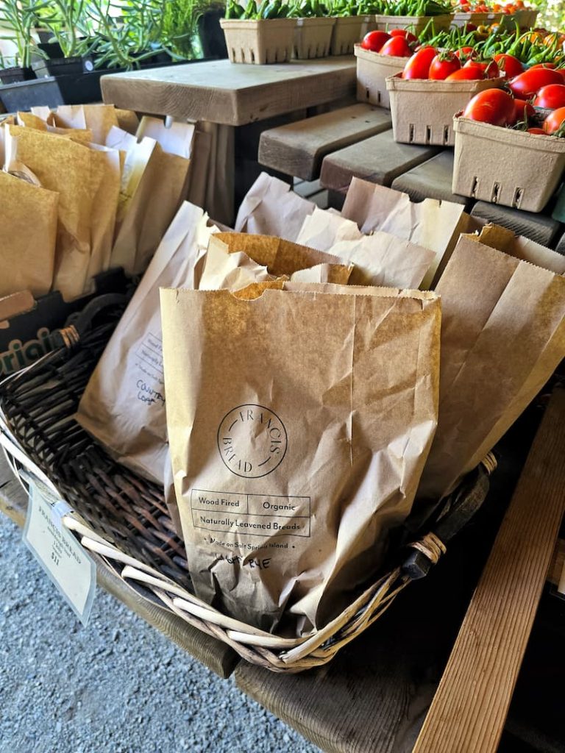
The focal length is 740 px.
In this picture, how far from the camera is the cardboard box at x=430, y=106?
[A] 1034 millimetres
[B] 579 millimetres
[A]

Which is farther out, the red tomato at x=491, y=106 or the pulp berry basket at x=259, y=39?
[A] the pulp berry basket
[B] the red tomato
[A]

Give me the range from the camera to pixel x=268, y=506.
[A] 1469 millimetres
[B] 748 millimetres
[B]

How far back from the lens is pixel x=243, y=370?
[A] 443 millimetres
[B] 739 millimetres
[B]

